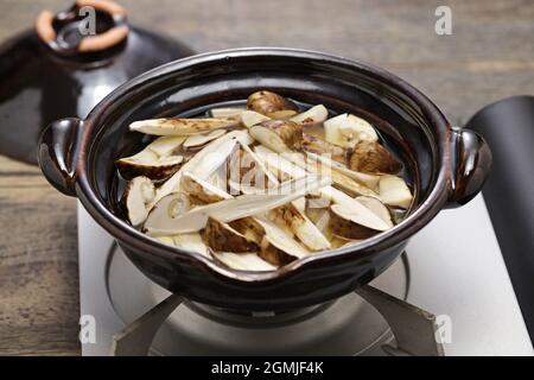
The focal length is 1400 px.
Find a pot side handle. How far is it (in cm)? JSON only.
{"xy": [468, 166], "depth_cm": 89.9}
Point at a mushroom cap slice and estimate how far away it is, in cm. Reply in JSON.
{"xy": [182, 125], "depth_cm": 98.0}
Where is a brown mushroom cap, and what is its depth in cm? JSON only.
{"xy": [227, 238], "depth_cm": 88.7}
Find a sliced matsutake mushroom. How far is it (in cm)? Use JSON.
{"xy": [230, 207], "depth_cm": 90.2}
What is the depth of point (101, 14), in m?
1.22
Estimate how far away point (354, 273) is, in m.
0.86
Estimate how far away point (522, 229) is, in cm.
102.9
